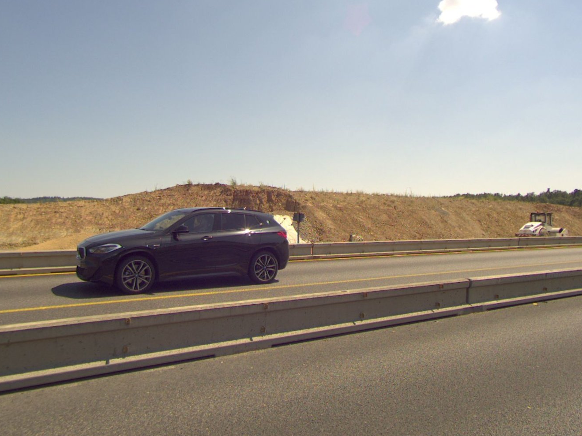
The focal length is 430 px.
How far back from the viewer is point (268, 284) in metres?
8.58

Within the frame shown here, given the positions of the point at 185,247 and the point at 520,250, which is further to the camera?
the point at 520,250

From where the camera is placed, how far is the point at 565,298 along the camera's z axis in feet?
26.5

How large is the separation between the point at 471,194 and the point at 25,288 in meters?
73.7

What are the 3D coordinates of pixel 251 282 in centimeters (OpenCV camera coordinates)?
(-80, 125, 879)

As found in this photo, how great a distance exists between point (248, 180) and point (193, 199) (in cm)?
846

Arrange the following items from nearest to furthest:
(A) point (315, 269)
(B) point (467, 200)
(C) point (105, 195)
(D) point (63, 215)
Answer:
(A) point (315, 269), (D) point (63, 215), (C) point (105, 195), (B) point (467, 200)

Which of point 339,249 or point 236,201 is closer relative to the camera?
point 339,249

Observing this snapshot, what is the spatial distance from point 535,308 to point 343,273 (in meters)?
4.06

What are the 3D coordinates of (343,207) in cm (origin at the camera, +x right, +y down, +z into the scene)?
(613, -117, 5195)

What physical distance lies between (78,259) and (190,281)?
3487 mm

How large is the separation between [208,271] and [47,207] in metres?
46.3

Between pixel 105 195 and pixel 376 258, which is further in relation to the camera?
pixel 105 195

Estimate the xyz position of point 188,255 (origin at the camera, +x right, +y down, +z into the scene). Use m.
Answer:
(-1.99, 0.70, 8.30)

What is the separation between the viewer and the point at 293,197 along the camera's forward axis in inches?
1972

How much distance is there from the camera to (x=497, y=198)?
3016 inches

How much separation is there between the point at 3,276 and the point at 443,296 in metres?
8.43

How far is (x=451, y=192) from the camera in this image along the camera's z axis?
68893 mm

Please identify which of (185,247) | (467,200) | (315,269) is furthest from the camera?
(467,200)

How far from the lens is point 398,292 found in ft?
19.9

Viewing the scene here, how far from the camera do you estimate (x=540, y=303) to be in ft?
24.7

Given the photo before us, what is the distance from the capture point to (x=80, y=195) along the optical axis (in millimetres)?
49763

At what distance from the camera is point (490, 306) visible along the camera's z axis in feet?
23.5
